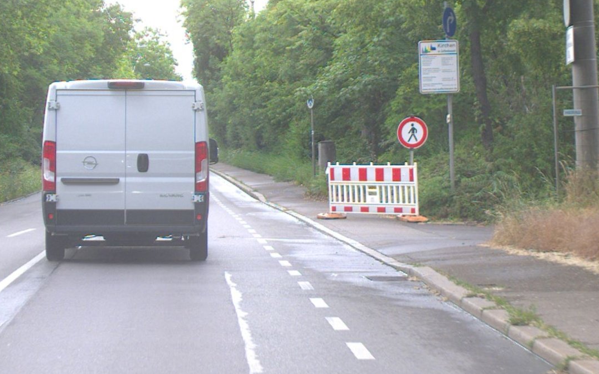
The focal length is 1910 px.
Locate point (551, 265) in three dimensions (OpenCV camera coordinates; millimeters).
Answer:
(2679, 820, 20457)

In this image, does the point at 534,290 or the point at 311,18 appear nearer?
the point at 534,290

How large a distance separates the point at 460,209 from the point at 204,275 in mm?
15973

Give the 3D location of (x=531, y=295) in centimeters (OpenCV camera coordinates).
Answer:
(203, 95, 1688)

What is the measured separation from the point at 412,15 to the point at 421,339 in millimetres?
30684

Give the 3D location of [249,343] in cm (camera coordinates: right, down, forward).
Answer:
(-37, 113, 1390)

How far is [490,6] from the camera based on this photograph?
36985mm

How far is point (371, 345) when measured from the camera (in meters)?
13.9

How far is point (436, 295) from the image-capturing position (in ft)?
60.2

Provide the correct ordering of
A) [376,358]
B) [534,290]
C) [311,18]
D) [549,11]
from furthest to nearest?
[311,18] > [549,11] > [534,290] > [376,358]

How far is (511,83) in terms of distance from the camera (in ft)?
146

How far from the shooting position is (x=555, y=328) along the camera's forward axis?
14221 mm

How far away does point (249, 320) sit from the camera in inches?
622

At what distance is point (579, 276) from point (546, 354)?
5.26m

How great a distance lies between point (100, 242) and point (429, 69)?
22383 millimetres

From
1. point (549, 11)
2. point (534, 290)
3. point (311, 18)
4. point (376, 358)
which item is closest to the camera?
point (376, 358)

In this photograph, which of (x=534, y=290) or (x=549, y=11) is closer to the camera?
(x=534, y=290)

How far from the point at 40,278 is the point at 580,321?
7562mm

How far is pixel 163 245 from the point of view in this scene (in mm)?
23266

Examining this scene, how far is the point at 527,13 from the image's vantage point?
38.6 metres

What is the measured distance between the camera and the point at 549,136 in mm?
36172

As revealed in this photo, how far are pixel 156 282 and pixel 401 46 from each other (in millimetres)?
26002
